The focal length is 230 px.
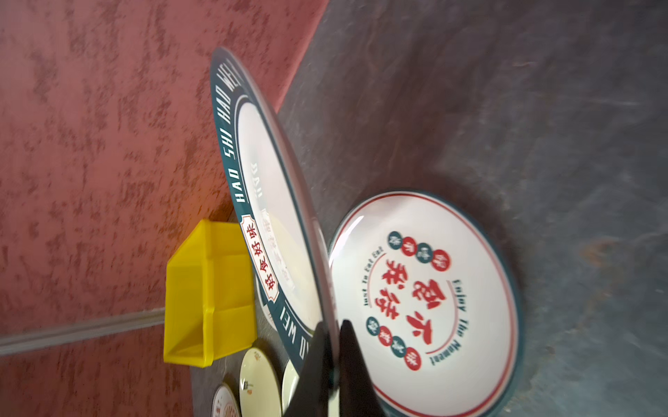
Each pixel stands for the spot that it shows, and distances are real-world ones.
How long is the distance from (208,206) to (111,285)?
14.40 inches

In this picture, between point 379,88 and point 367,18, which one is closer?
point 379,88

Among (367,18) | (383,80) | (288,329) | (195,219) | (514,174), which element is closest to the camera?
(288,329)

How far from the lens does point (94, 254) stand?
56.1 centimetres

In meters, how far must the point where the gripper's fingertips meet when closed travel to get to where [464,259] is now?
0.158

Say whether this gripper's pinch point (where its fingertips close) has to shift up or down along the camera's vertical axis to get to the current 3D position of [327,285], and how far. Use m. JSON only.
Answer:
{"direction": "up", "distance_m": 0.026}

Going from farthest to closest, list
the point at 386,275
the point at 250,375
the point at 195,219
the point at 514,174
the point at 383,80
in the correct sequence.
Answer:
the point at 195,219 > the point at 250,375 > the point at 383,80 > the point at 386,275 > the point at 514,174

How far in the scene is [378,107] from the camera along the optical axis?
294 mm

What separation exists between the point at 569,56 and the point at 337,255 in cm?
26.5

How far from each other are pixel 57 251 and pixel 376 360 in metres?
0.700

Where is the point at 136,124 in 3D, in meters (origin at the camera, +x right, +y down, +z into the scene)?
(-0.340, -0.129, 0.412)

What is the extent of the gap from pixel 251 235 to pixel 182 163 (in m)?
0.399

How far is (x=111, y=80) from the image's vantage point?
359 millimetres

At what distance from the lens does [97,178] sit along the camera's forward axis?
0.445 meters

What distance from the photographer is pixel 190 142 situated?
477 mm

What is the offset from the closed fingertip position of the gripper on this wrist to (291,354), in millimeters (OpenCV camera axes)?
(-24, 42, 58)

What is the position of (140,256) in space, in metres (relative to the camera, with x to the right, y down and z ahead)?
(-0.512, 0.138, 0.633)

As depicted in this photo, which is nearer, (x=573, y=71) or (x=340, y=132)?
(x=573, y=71)

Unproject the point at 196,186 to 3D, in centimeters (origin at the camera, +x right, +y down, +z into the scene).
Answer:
(-31.6, -3.6, 55.5)

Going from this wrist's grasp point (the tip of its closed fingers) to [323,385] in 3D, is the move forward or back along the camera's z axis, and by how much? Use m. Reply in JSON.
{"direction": "back", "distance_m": 0.029}

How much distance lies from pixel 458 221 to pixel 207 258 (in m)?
0.424

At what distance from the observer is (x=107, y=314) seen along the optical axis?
0.743 meters

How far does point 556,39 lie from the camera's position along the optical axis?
17.5 centimetres

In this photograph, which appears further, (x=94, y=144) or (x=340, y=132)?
(x=94, y=144)

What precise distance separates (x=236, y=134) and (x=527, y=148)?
221mm

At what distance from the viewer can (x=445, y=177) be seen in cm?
22.8

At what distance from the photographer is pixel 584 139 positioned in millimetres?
160
